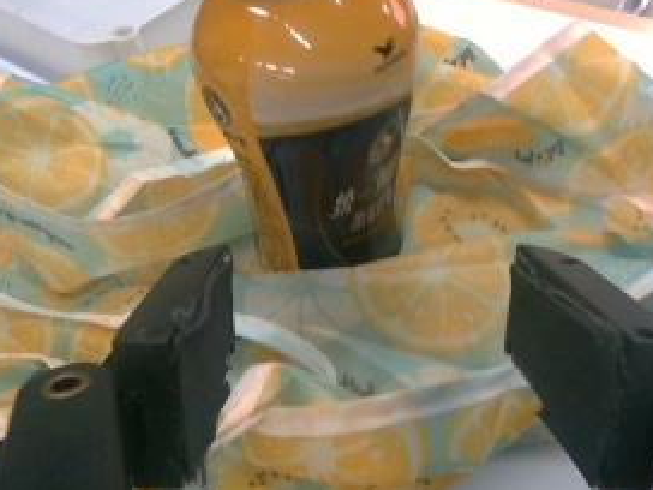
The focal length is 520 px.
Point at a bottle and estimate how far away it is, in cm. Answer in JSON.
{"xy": [306, 30], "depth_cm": 11.7}
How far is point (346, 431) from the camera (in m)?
0.152
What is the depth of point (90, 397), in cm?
6.3
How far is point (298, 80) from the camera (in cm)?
11.9
